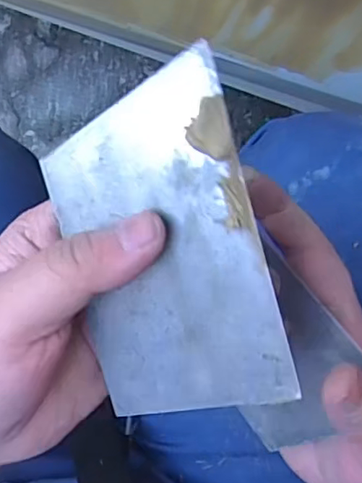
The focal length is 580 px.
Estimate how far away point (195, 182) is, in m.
0.201
